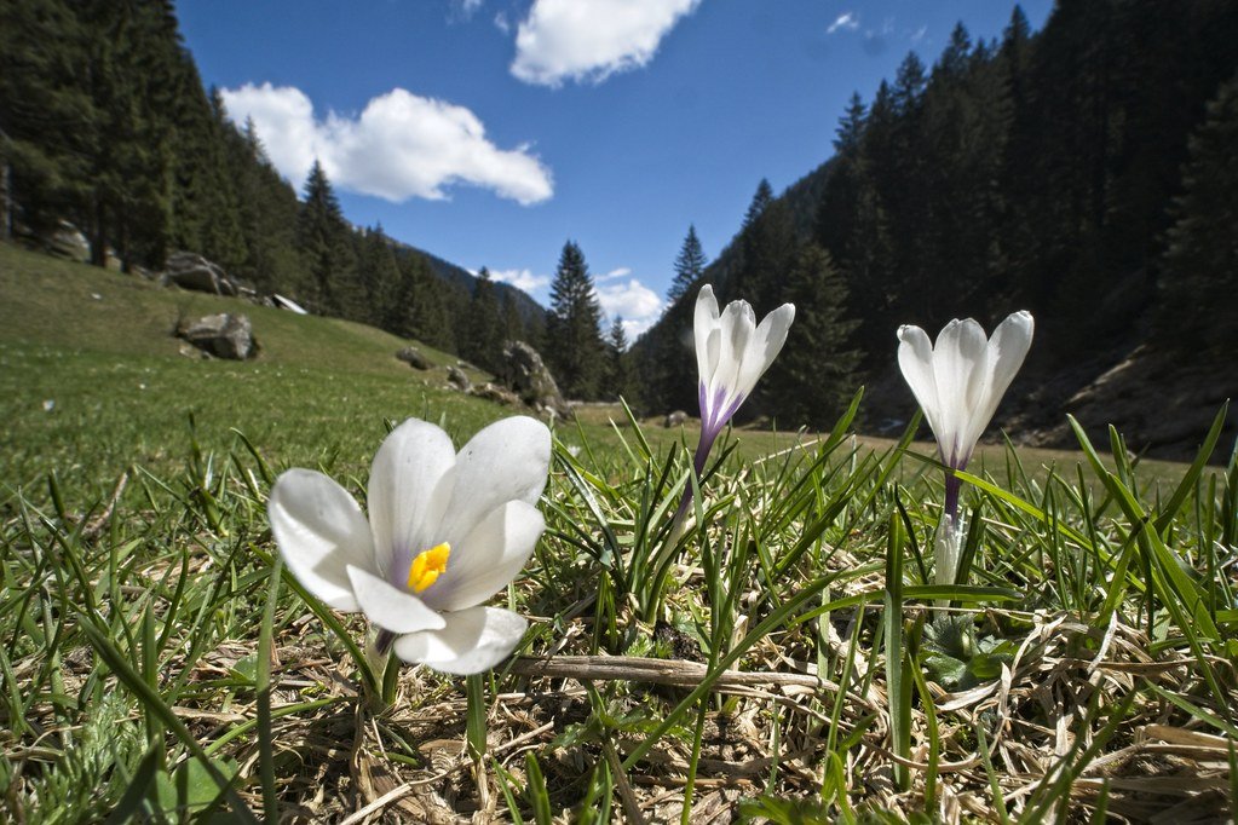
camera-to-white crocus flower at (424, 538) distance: 143 millimeters
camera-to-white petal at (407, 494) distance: 142 millimeters
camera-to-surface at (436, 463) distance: 142 millimeters
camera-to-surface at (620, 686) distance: 152 millimeters
